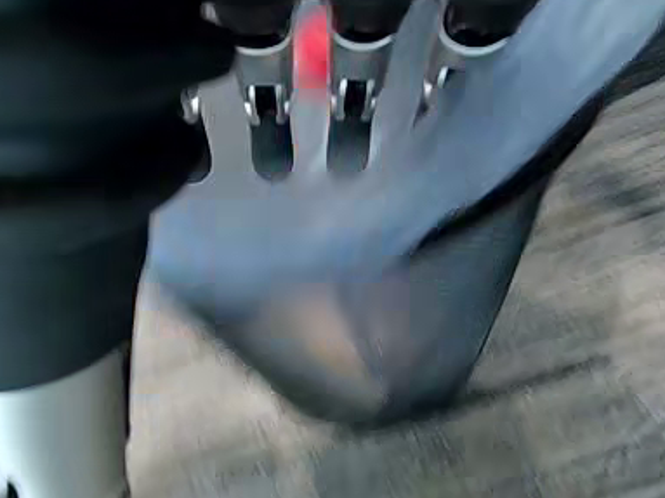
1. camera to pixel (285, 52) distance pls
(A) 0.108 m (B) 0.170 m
B
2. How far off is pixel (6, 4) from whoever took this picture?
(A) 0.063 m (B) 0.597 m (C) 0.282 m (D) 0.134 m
A
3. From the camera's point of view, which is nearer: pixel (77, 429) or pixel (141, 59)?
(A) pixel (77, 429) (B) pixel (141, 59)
B
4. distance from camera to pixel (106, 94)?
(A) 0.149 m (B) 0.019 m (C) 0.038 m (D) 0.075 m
D
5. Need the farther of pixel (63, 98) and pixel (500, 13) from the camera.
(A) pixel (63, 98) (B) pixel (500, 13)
B
